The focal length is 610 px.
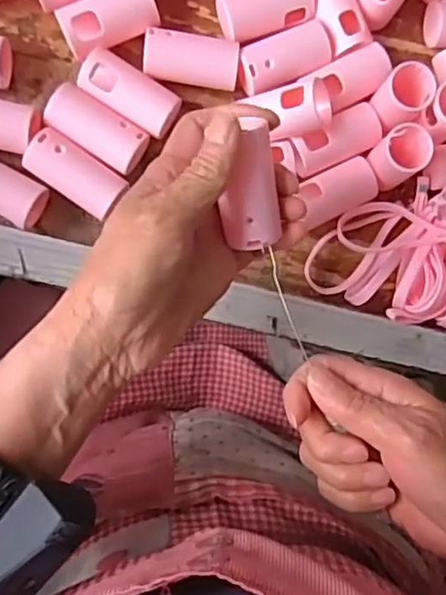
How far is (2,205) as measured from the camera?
1.365ft

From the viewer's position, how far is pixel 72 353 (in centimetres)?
27.6

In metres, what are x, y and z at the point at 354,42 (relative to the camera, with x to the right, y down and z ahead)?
(0.091, -0.174, 0.421)

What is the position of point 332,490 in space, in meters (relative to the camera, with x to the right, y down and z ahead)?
(0.059, 0.104, 0.321)

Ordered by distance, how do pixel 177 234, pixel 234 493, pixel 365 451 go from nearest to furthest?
pixel 177 234 → pixel 365 451 → pixel 234 493

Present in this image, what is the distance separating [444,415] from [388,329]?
133 millimetres

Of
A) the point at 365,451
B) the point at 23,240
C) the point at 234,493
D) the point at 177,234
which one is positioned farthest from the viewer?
the point at 23,240

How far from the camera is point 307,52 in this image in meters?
0.41

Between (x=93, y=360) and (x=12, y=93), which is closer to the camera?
(x=93, y=360)

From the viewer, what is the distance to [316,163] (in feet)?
1.36

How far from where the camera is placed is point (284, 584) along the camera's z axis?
0.712ft

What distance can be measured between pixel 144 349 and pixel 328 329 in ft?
0.55

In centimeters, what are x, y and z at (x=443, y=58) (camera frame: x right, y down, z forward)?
(15.8, -17.0, 43.1)

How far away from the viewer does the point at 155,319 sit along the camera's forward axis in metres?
0.28

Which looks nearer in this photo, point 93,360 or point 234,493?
point 93,360

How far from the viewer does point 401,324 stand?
1.382 ft

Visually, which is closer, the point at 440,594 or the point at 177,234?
the point at 177,234

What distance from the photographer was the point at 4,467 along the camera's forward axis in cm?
27.7

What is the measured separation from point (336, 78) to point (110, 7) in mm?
153

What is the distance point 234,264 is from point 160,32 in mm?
178

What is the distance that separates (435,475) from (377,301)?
0.17 m

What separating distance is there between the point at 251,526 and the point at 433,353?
0.18 metres

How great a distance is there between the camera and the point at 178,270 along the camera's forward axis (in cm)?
27.9
